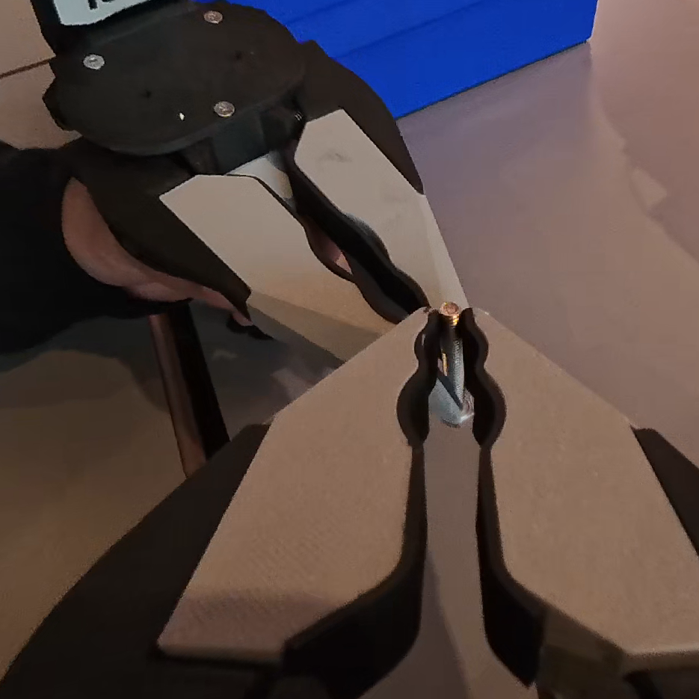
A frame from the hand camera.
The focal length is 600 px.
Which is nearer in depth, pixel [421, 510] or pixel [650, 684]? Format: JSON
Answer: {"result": "pixel [650, 684]"}
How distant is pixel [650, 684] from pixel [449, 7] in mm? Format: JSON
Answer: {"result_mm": 359}
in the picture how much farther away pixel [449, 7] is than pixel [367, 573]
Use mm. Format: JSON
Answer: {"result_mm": 264}
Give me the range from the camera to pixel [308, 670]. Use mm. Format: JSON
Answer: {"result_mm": 64}
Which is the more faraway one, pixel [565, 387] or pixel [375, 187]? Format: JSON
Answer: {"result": "pixel [375, 187]"}
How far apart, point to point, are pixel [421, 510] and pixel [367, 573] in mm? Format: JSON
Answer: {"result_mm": 12}
